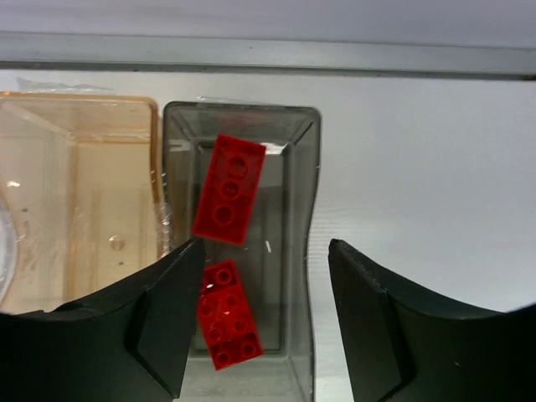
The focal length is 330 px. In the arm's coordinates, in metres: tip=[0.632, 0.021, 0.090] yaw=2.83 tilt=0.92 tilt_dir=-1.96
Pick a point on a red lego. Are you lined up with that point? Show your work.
Red lego: pixel (231, 183)
Spot straight below the gripper: (255, 237)
Error right in the image ~ -0.016 m
Error up in the image ~ 0.034 m
Image right, in the arm's axes = (cos(yaw), sin(yaw)) = (cos(2.83), sin(2.83)) = (-0.952, 0.307)
Image up, in the arm's axes = (-sin(yaw), cos(yaw)) = (-0.307, -0.952)
Move = error right * image right + error up * image up = -0.016 * (-0.952, 0.307) + 0.034 * (-0.307, -0.952) = (0.005, -0.037) m
Goal = tip + move = (0.632, 0.021) + (0.005, -0.037) = (0.637, -0.016) m
Length of the move = sqrt(0.005**2 + (-0.037)**2) = 0.037 m
Lined up (within 0.02 m)? 0.037 >= 0.02, so no
